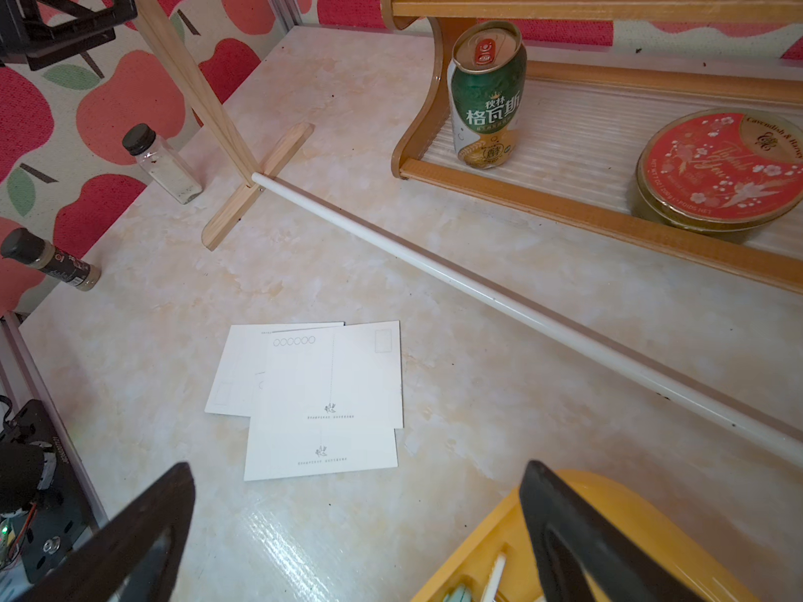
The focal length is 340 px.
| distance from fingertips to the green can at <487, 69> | 0.300 meters |
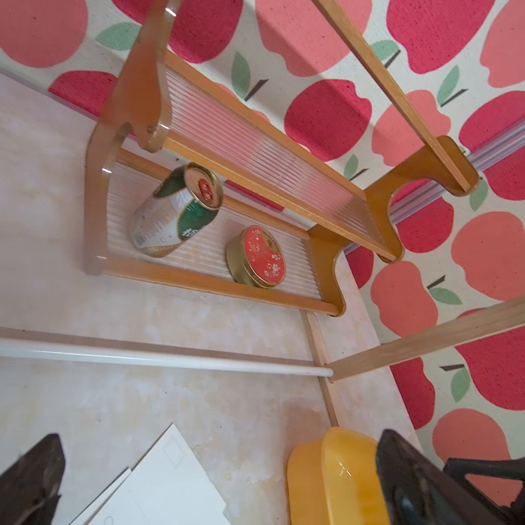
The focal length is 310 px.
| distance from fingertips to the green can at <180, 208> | 0.249 meters |
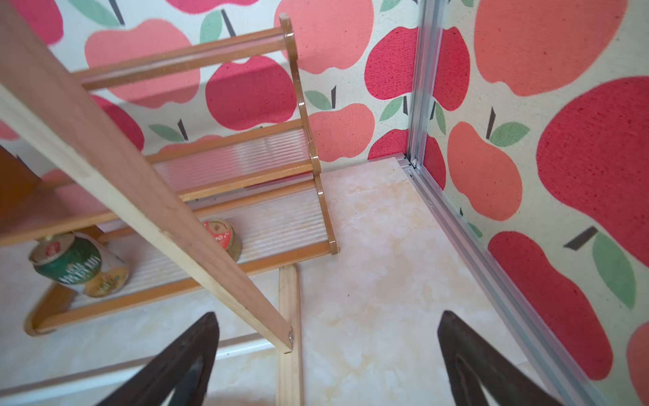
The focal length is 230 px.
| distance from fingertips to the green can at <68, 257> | 0.445 meters |
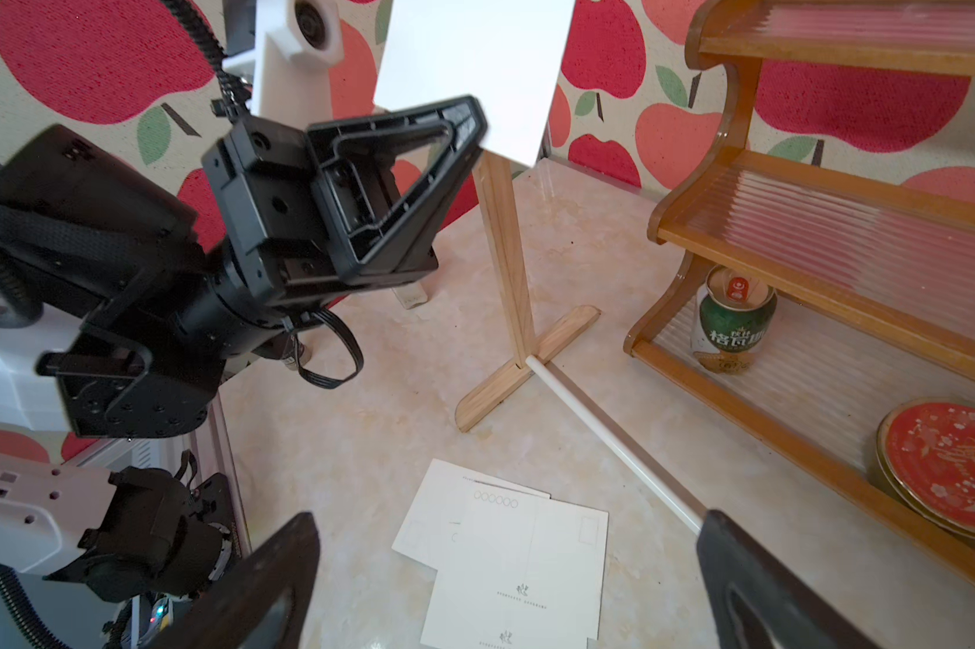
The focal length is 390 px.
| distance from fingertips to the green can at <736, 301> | 0.331 meters |
